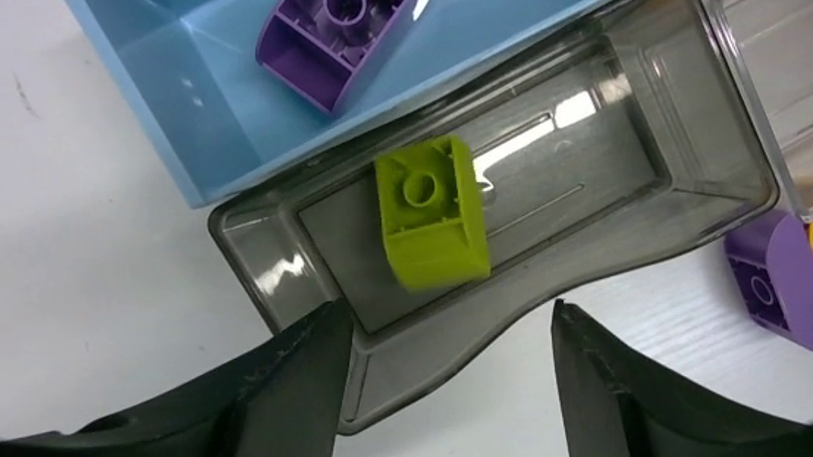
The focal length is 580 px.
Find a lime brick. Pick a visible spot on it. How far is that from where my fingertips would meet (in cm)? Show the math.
Where the fingertips would meet: at (449, 313), depth ~ 14.9 cm
Lime brick: at (429, 213), depth ~ 21.0 cm
Forward = object depth - fingertip depth = 21.0 - 14.9 = 6.1 cm
Right of the fingertips ~ -1.0 cm
Down from the fingertips ~ -2.9 cm
Distance = sqrt(forward**2 + right**2 + down**2) = sqrt(6.1**2 + (-1.0)**2 + (-2.9)**2) = 6.8 cm
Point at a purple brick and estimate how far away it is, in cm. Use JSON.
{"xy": [348, 8], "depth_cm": 19.0}
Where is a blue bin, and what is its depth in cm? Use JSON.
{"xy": [148, 36], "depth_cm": 17.2}
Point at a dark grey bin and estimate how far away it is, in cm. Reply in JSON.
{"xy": [690, 109], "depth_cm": 20.5}
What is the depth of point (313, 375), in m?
0.12
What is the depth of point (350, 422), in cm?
17.7
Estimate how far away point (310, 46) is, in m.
0.18
